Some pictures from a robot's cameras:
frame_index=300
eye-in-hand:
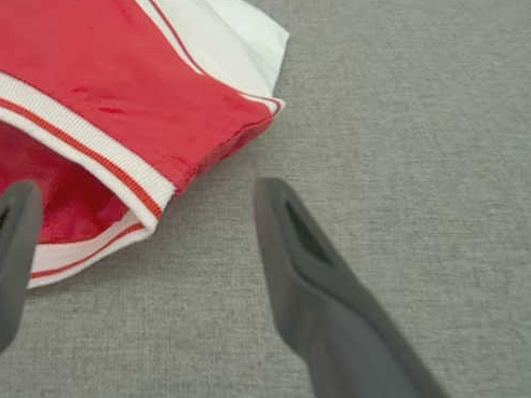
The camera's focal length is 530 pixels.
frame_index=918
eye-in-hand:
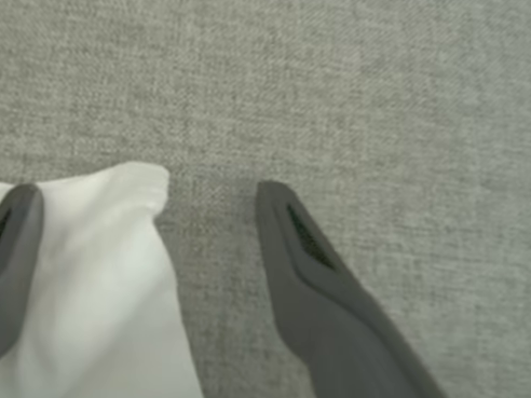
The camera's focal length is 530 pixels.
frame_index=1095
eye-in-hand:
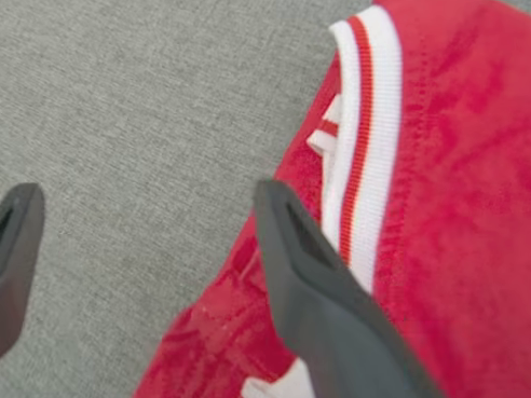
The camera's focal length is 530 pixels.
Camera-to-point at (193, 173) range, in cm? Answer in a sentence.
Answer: It's roughly 18.6 cm from the lens.
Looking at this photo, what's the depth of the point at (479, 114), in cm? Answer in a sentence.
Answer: I'd say 14.1 cm.
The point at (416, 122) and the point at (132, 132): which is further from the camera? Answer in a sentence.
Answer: The point at (132, 132) is further away.
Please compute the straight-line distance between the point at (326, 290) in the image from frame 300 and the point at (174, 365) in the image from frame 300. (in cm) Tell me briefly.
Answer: Roughly 10.2 cm in a straight line.
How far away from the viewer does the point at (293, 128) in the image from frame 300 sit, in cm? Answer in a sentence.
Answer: It's about 24.7 cm away.
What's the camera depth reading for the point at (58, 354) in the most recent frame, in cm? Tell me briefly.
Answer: Maybe 18.1 cm.
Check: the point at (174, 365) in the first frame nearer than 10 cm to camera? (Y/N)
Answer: N.
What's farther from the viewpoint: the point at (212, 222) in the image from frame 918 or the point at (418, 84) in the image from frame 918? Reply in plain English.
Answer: The point at (418, 84) in the image from frame 918, by depth.
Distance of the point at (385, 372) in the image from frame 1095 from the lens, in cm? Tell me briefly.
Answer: Somewhere near 7.4 cm.
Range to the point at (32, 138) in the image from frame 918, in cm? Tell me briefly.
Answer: Somewhere near 9.0 cm.
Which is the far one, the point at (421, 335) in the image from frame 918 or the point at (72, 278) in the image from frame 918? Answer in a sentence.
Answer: The farther one is the point at (421, 335) in the image from frame 918.
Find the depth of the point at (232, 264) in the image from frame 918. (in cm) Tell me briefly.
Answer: About 10.3 cm from the camera.
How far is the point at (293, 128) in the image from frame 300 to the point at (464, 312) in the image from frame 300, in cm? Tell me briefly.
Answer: Straight line: 9.7 cm.
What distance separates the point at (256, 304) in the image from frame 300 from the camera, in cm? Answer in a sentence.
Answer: I'd say 19.0 cm.
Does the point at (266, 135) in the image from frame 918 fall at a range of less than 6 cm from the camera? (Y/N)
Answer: N.
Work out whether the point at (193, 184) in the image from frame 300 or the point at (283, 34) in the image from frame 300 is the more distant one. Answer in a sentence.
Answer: The point at (283, 34) in the image from frame 300 sits farther back.
